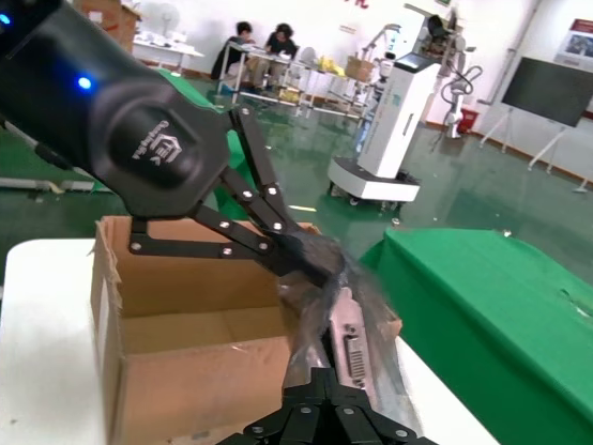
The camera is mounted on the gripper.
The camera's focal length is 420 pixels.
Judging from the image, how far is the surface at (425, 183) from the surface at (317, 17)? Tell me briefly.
2.761 m or so.
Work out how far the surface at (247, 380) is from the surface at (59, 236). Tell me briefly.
About 1.826 m, straight-line.
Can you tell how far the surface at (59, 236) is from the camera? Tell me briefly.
The depth is 1.913 m.
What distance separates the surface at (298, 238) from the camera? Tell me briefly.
Around 0.254 m.
